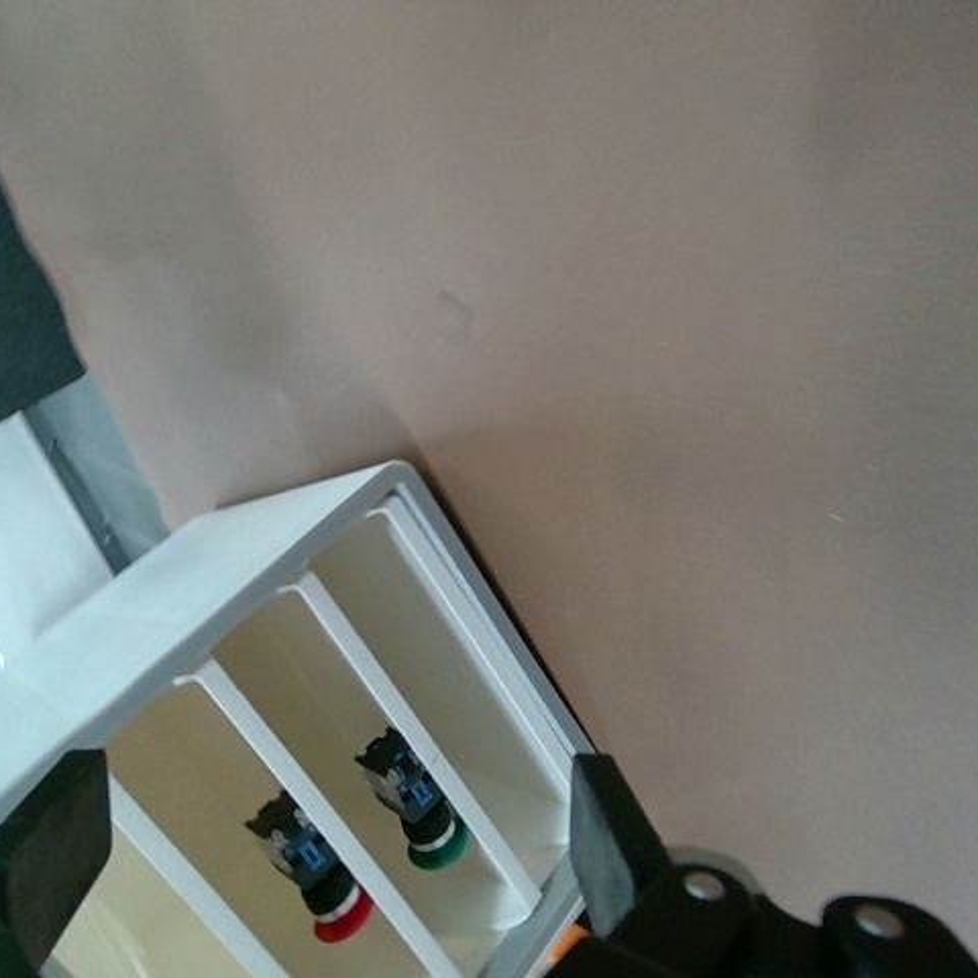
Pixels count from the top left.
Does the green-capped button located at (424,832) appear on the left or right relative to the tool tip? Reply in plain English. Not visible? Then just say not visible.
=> Measured against the claw, the green-capped button located at (424,832) lies right.
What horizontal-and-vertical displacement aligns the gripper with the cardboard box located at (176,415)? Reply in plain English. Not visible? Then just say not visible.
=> not visible
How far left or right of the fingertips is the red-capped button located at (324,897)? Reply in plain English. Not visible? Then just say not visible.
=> The lateral offset of the red-capped button located at (324,897) from the gripper fingertips is 2.5 cm left.
